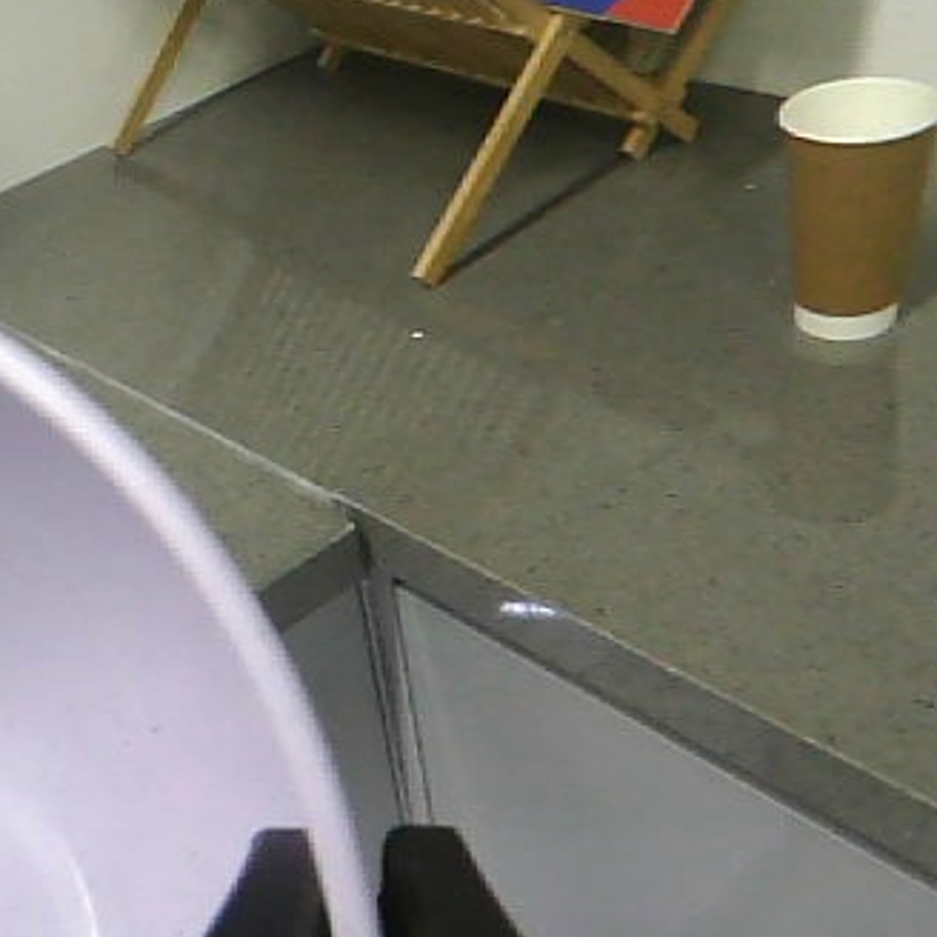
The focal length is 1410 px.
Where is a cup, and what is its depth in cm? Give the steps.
Pixel: (861, 135)
Edge pixels: (861, 78), (861, 338)
Size in pixels = 338 − 78 = 260 px
Actual size ≈ 15.4 cm
Depth = focal length × actual size / size in pixels = 1410 × 15.4 / 260 = 83.5 cm
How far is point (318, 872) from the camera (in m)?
0.105
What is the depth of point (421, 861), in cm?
10.8
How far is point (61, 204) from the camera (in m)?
1.254
